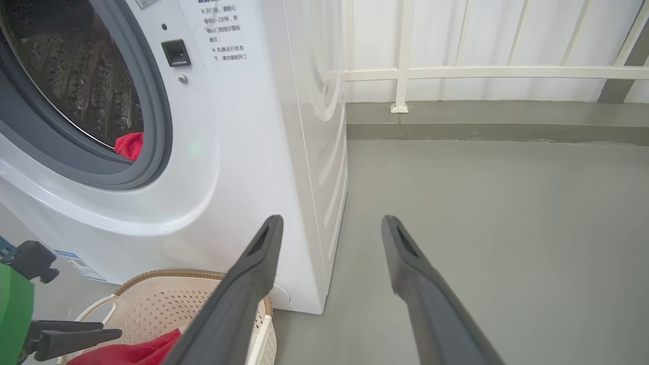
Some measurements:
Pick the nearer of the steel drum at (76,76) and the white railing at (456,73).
steel drum
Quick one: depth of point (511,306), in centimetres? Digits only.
47.7
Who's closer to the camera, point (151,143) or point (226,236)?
point (151,143)
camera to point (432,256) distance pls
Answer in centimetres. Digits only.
58.9
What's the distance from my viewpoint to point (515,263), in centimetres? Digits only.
55.0
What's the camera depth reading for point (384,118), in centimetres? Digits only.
105.7
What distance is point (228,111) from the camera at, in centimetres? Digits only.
23.2
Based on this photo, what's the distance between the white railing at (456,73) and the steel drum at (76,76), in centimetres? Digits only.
118.1
